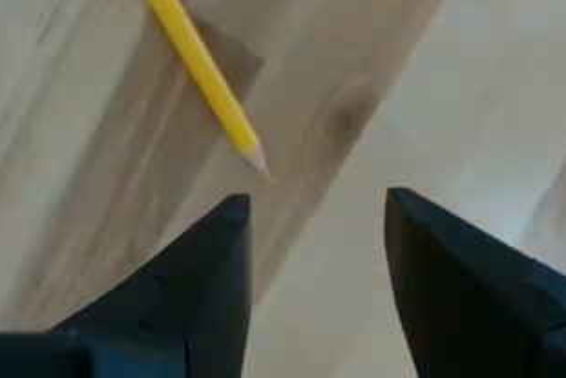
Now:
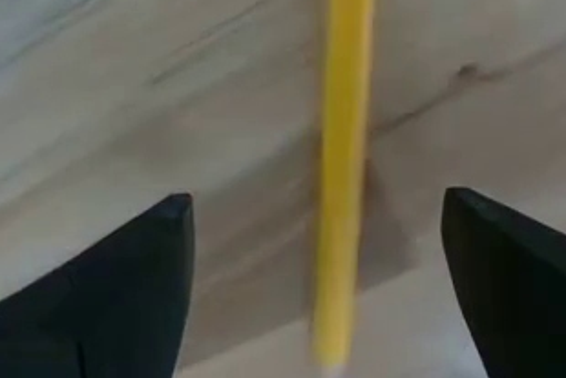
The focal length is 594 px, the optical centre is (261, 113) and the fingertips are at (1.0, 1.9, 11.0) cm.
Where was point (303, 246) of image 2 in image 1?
[191, 90]
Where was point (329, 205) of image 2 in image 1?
[188, 59]
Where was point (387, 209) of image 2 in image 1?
[222, 37]
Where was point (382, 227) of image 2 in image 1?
[226, 49]
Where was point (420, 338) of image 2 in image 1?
[297, 105]
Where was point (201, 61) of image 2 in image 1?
[61, 10]
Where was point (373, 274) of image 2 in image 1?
[241, 86]
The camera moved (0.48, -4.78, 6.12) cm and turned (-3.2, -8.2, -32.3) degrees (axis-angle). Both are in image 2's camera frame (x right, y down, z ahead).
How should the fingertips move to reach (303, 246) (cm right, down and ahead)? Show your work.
Match in image 1: (191, 90)
Lens distortion: small
Without the rotation = (191, 90) rotated by (3.2, 8.2, 32.3) degrees = (304, 48)
Disparity in y = 48 - 246 = -198 px
Pixels from centre = 48 - 113 = -65 px
Depth = (focal length × move down - pixels from centre × move ahead) / disparity = (594 × (-4.78) - (-65) × 6.12) / (-198) = (-2839.32 - (-397.8)) / (-198) = -2441.52 / (-198) = 12.3 cm
Right of the camera = (x - centre x) × depth / focal length = (303 - 261) × 12.3 / 594 = 0.9 cm
Down from the camera = (y - centre y) × depth / focal length = (246 - 113) × 12.3 / 594 = 2.8 cm
Offset = (right, down, depth) - fingertips = (0.9, 2.8, 12.3) - (1.0, 1.9, 11.0) = (-0.1, 0.9, 1.3) cm
Between the fingers? maybe
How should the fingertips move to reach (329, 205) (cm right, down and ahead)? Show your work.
Match in image 1: (188, 59)
Lens distortion: small
Without the rotation = (188, 59) rotated by (3.2, 8.2, 32.3) degrees = (318, 20)
Disparity in y = 20 - 205 = -185 px
Pixels from centre = 20 - 113 = -93 px
Depth = (focal length × move down - pixels from centre × move ahead) / disparity = (594 × (-4.78) - (-93) × 6.12) / (-185) = (-2839.32 - (-569.16)) / (-185) = -2270.16 / (-185) = 12.3 cm
Right of the camera = (x - centre x) × depth / focal length = (329 - 261) × 12.3 / 594 = 1.4 cm
Down from the camera = (y - centre y) × depth / focal length = (205 - 113) × 12.3 / 594 = 1.9 cm
Offset = (right, down, depth) - fingertips = (1.4, 1.9, 12.3) - (1.0, 1.9, 11.0) = (0.4, 0.0, 1.3) cm
Between the fingers? maybe
